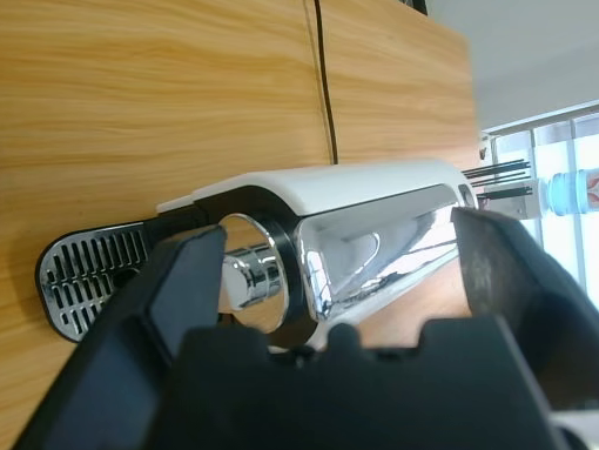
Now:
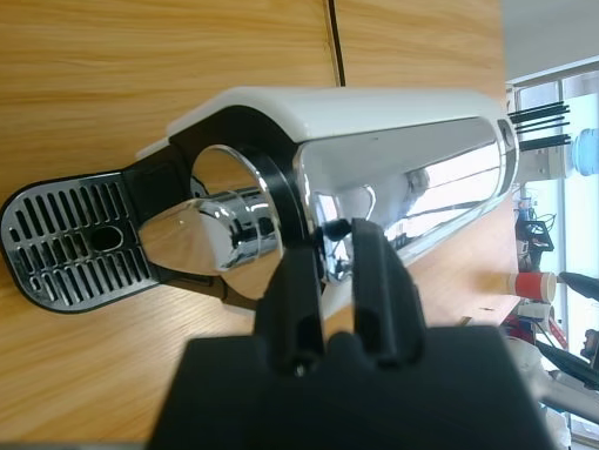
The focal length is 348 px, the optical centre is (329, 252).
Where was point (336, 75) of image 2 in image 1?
[328, 136]
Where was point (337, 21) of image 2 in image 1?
[329, 93]
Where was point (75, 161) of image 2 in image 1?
[104, 212]
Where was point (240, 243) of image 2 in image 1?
[252, 288]
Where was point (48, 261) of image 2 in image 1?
[77, 299]
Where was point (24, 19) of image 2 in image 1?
[69, 95]
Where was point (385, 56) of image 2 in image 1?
[371, 121]
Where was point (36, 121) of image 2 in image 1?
[74, 179]
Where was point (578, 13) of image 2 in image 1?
[549, 74]
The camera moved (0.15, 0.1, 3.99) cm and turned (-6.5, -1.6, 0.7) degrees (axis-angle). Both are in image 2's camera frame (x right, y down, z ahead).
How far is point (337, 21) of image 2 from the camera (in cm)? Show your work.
Same point in image 1: (329, 93)
Lens distortion: small
With the camera's turn undone = (329, 93) rotated by (6.5, 1.6, -0.7) degrees = (337, 42)
Parallax in y = 42 - 21 = 21 px
Pixels from centre = 42 - 252 = -210 px
Depth = (focal length × move down - pixels from centre × move ahead) / parallax = (348 × 0.1 - (-210) × 3.99) / 21 = (34.8 - (-837.9)) / 21 = 872.7 / 21 = 41.6 cm
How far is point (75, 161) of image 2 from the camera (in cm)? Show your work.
Same point in image 1: (104, 212)
Lens distortion: small
With the camera's turn undone = (104, 212) rotated by (6.5, 1.6, -0.7) degrees = (113, 175)
Parallax in x = 113 - 75 = 38 px
Pixels from centre = 113 - 329 = -216 px
Depth = (focal length × move right - pixels from centre × move ahead) / parallax = (348 × 0.15 - (-216) × 3.99) / 38 = (52.2 - (-861.84)) / 38 = 914.04 / 38 = 24.1 cm
